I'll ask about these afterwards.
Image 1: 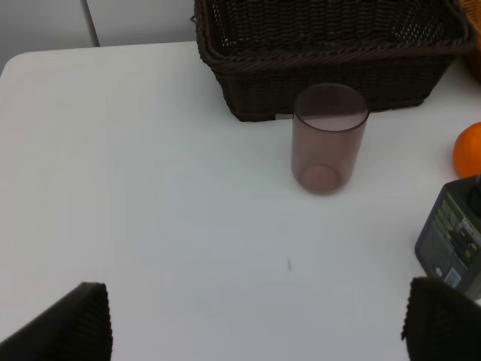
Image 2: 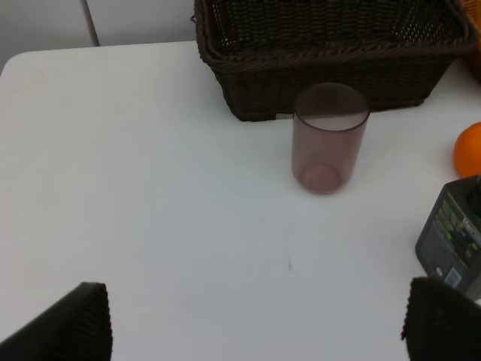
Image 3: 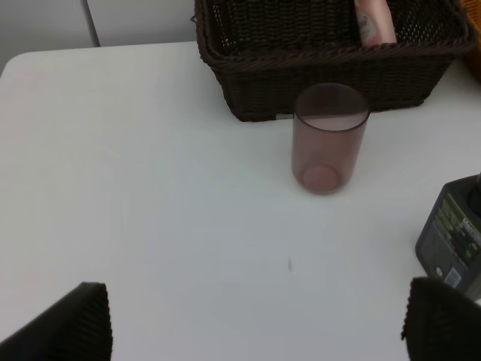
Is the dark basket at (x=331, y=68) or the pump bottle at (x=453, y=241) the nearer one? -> the pump bottle
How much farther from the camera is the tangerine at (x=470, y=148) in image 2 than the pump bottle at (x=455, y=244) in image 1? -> 10.8 centimetres
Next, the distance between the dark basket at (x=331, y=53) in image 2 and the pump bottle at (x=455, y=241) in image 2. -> approximately 22.2 centimetres
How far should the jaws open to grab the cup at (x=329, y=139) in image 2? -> approximately 6.5 centimetres
